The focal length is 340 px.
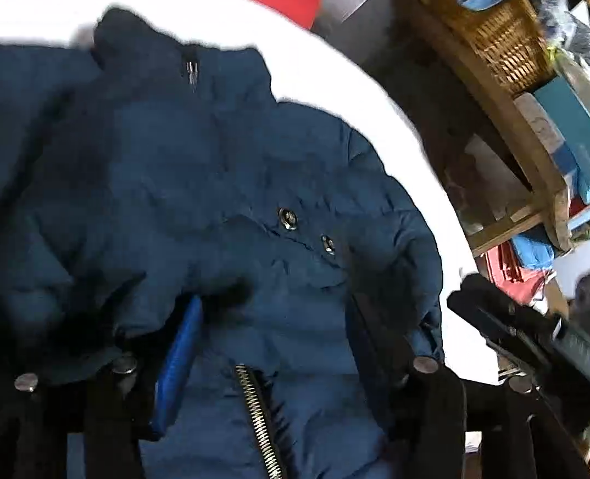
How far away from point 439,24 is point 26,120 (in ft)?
3.09

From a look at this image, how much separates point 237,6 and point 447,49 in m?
0.53

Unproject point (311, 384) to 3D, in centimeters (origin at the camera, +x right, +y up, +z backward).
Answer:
(1.4, -10.9, -23.6)

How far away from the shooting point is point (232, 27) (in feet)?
1.55

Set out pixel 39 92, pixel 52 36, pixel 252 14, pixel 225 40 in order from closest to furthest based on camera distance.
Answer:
pixel 39 92, pixel 52 36, pixel 225 40, pixel 252 14

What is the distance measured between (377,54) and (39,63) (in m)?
1.18

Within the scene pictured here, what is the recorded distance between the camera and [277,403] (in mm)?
217

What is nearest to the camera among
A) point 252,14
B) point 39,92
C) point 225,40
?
point 39,92

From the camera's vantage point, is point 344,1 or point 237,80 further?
point 344,1

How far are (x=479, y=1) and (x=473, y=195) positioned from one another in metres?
0.52

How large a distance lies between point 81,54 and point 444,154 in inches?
37.01

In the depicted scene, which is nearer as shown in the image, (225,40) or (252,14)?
(225,40)

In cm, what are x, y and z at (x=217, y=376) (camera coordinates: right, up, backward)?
(-4.8, -8.9, -20.1)

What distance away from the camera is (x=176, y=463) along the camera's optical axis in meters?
0.16

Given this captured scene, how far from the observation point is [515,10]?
0.58 metres

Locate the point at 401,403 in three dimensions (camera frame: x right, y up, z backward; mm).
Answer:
(26, -40, -73)

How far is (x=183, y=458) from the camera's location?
16.4 centimetres

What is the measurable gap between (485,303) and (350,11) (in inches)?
42.30

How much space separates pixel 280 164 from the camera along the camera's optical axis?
0.28 m

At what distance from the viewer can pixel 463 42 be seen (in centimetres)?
71.4

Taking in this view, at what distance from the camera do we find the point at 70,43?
23.4 cm

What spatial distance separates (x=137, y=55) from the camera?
0.697 ft

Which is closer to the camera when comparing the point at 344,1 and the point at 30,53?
the point at 30,53
